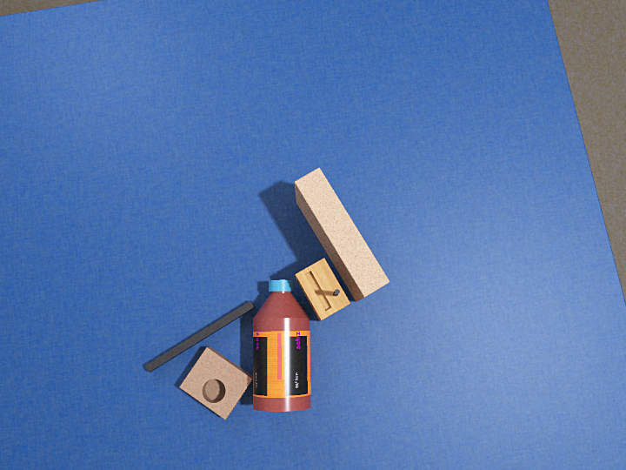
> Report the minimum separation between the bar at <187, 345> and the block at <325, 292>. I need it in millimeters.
62
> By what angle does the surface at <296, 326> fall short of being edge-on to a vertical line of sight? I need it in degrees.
55
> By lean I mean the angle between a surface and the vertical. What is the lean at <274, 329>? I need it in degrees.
79
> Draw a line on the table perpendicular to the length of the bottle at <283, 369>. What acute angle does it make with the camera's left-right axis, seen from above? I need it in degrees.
3
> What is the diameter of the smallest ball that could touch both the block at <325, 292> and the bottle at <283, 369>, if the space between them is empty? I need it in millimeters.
5
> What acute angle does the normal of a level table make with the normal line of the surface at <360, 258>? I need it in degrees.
0
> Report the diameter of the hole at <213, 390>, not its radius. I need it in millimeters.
28
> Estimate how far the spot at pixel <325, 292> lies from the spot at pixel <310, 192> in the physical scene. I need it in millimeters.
114
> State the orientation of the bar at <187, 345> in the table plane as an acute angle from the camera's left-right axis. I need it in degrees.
32
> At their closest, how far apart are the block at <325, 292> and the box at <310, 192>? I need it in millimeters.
12
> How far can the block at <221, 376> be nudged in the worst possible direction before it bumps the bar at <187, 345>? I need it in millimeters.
12
